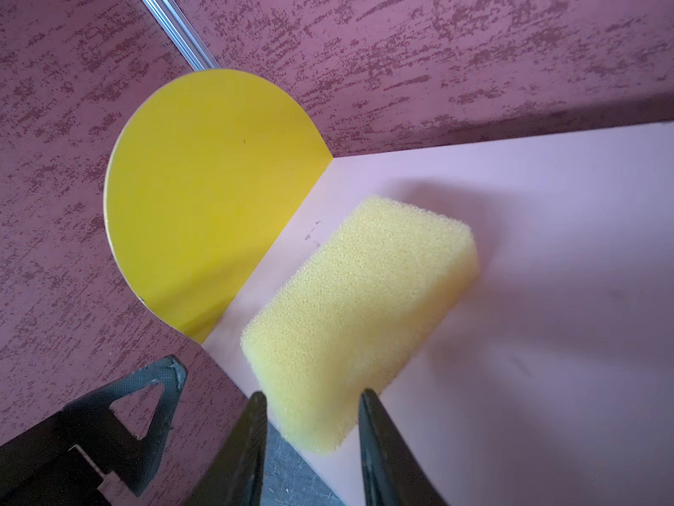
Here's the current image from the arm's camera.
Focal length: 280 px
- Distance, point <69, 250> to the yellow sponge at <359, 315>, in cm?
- 51.8 cm
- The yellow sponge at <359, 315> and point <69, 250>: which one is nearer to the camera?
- the yellow sponge at <359, 315>
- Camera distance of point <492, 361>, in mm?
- 120 mm
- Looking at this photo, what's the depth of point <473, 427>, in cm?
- 11.0 cm
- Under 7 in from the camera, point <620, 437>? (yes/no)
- yes
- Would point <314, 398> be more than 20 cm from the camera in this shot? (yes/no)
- no
